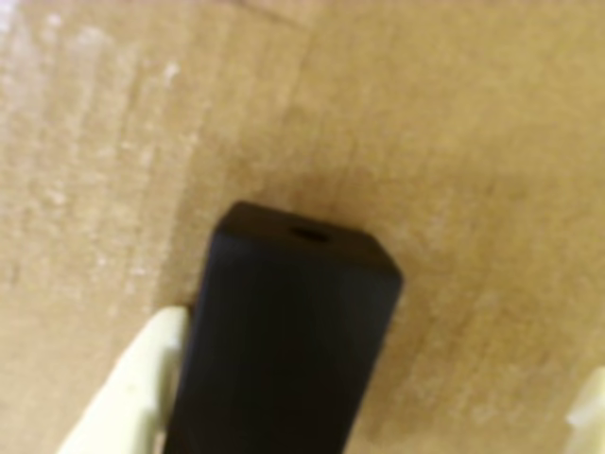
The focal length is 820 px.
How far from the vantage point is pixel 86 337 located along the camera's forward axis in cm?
11.1

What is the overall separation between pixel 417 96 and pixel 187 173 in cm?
3.1

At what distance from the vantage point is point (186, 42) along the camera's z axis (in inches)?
3.87

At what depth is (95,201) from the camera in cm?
10.5

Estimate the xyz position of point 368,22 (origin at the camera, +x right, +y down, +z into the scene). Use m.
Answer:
(0.008, -0.024, 0.098)

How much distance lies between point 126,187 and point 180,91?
1.5 cm

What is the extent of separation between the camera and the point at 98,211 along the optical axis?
105 mm

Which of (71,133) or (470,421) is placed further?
(470,421)

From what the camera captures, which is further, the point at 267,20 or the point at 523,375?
the point at 523,375

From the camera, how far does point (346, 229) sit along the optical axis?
10.5 centimetres

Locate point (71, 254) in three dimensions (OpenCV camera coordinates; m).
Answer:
(-0.031, 0.005, 0.107)

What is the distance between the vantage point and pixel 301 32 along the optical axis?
0.098 meters

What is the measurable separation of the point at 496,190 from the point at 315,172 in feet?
0.078

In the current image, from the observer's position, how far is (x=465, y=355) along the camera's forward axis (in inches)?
4.53

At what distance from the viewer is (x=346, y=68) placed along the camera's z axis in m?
0.100

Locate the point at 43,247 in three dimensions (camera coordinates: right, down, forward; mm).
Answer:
(-35, 4, 107)

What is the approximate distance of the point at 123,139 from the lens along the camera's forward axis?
0.335 feet

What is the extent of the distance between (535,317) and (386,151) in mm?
33

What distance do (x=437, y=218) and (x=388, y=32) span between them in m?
0.025
